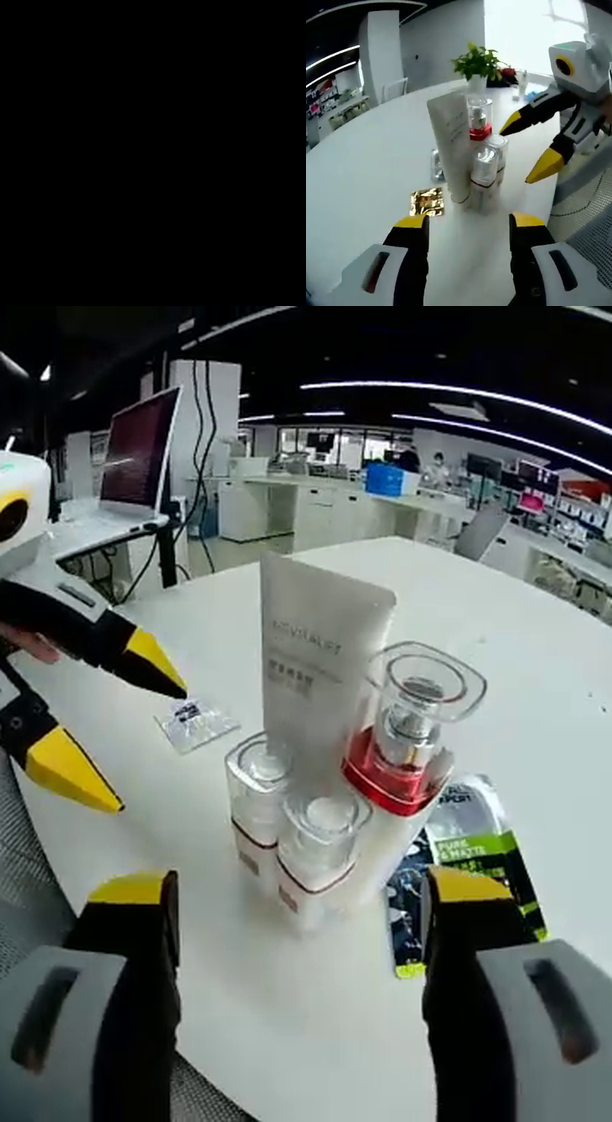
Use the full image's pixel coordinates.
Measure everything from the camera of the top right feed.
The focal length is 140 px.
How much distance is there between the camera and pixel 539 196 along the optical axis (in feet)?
0.743

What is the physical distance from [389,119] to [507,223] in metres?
0.660

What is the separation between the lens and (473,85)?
0.887 m

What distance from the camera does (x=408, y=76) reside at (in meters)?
2.704

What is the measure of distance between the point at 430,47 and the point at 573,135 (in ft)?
9.742

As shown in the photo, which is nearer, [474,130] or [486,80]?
[474,130]

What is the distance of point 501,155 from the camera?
0.552ft

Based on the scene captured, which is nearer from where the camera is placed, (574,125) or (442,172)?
(574,125)

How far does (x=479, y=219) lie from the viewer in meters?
0.208

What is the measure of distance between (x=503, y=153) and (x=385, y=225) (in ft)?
0.770

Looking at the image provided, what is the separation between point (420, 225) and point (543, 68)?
2360 mm

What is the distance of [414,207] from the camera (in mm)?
234

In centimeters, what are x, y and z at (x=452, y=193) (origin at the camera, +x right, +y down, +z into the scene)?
(-0.9, 5.8, 19.1)

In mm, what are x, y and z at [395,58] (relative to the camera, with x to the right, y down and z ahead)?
(-1235, -1815, 1965)

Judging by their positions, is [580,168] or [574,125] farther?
[580,168]

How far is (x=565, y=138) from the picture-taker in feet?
0.382

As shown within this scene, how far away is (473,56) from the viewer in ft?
2.647

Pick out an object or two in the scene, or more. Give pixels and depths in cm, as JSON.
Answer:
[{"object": "tall white tube", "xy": [451, 143], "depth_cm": 13.7}, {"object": "potted plant", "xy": [477, 62], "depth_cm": 80.3}, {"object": "round white table", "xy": [360, 185], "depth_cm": 28.0}, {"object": "gold sachet", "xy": [427, 201], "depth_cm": 24.4}]
